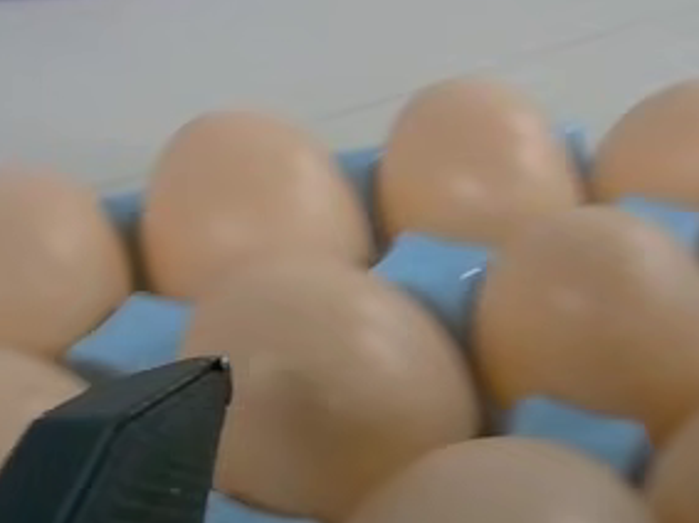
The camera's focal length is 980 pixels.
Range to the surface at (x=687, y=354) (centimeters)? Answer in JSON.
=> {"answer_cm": 14.3}
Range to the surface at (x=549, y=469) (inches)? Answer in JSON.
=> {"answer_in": 4.5}
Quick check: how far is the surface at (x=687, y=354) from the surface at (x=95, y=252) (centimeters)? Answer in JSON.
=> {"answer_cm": 9.9}
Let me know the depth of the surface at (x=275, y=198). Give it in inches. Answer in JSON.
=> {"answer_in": 6.9}
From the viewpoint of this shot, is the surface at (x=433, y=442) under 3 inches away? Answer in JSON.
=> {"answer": false}
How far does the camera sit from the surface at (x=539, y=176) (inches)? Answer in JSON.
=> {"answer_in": 7.3}
